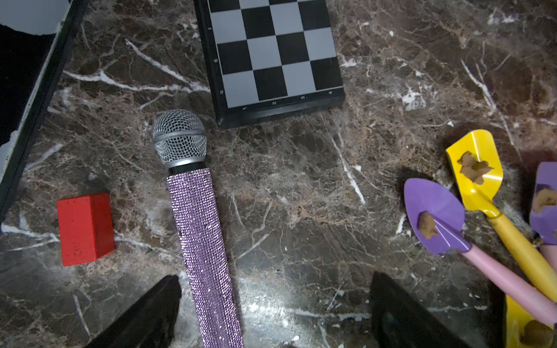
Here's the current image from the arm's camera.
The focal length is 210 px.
Prompt: Give an estimate of the distance between the surface at (262,267) and the surface at (466,96). A rough figure will do.
Response: They're about 13 inches apart.

Prompt: Which is nearer to the camera, would you say: the surface at (107,235) or the surface at (484,147)?
Response: The surface at (107,235) is closer to the camera.

Prompt: I'd like the distance from the camera to the surface at (466,96). A rough figure will do.
Response: The surface at (466,96) sits about 11 inches away.

Prompt: How far does the surface at (405,227) lie from the point of view of this shot? A rough figure will do.
Response: Looks like 10 inches.

